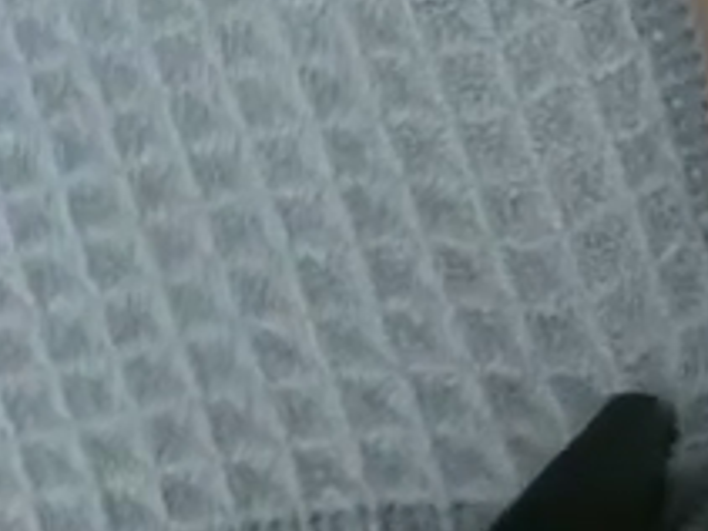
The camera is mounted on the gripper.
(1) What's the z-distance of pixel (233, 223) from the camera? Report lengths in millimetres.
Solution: 121 mm
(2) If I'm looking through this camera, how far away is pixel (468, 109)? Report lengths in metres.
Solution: 0.112 m
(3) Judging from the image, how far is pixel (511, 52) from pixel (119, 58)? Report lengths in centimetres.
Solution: 4.4 cm
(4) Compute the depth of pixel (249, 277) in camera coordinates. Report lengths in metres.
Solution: 0.120 m
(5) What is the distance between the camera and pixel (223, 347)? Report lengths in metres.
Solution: 0.121 m
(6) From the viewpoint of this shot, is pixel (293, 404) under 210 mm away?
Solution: yes
